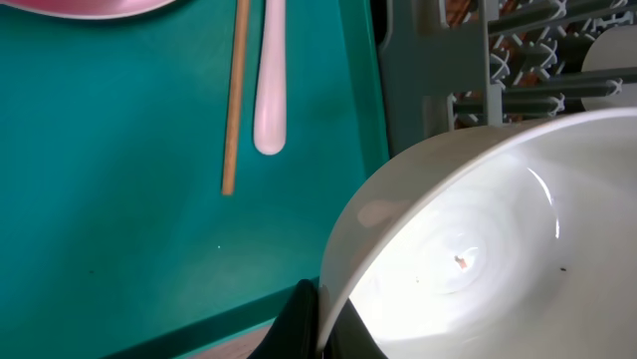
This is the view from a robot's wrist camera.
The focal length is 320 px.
farther object (the wooden chopstick near (236, 95) | the white bowl near (468, 248)) ... the wooden chopstick
the teal tray near (118, 199) / the white bowl near (468, 248) distance ... 0.197 meters
depth reading for the fork near (269, 90) ... 0.209 meters
the teal tray near (118, 199) z-depth ... 0.199 meters
depth at the surface at (590, 140) ... 0.087 meters
